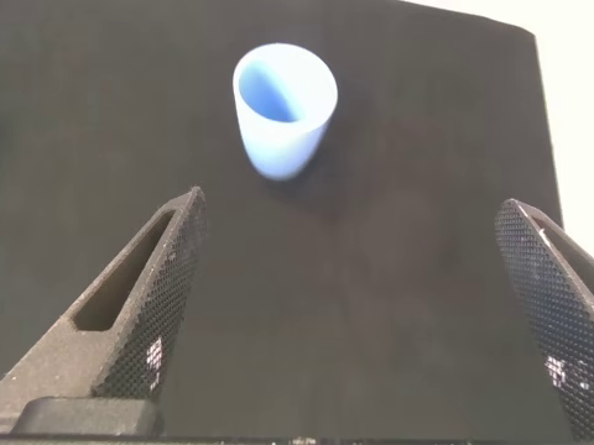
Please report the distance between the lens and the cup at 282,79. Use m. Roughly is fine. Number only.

0.34

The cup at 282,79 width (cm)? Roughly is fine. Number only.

7

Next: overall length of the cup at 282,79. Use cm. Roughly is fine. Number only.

11

